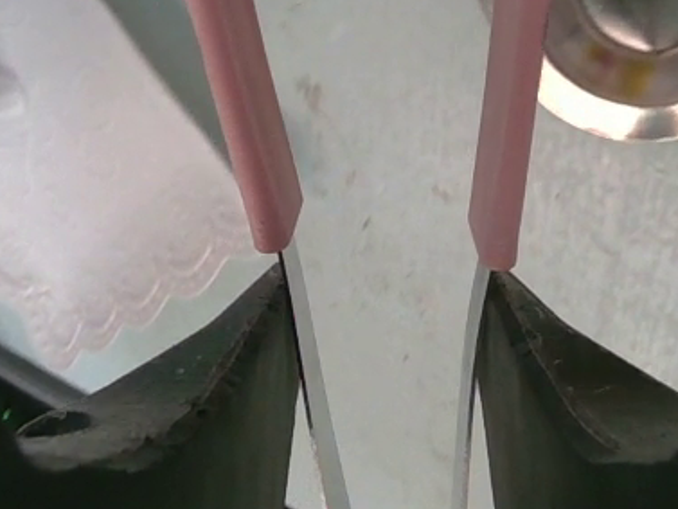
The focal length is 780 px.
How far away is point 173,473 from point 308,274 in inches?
9.84

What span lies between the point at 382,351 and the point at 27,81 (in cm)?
19.7

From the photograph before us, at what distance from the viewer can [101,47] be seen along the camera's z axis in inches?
12.04

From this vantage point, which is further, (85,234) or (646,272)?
(85,234)

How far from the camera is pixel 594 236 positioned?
0.230 metres

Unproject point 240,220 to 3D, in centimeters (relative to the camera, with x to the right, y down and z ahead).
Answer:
(-3.7, -1.3, 29.5)

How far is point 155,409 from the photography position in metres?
0.084

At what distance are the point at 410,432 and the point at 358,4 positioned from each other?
0.190 metres

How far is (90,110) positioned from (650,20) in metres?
0.239

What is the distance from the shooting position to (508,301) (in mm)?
117

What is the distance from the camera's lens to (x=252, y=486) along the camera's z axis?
10.4 cm

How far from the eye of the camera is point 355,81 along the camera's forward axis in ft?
0.814

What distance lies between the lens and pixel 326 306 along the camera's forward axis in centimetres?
32.4

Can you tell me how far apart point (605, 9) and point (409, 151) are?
0.274 feet

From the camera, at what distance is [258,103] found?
114 mm

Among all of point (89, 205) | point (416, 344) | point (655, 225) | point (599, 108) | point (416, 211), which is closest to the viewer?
point (599, 108)

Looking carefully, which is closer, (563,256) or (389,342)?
(563,256)

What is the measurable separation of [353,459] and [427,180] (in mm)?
176

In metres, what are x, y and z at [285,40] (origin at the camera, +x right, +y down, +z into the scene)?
(-0.018, -0.071, 0.254)

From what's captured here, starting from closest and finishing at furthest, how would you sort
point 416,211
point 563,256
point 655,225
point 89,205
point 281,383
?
point 281,383, point 655,225, point 563,256, point 416,211, point 89,205

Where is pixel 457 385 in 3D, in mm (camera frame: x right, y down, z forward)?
(47, 51, 305)

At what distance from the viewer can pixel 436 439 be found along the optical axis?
33.4 centimetres
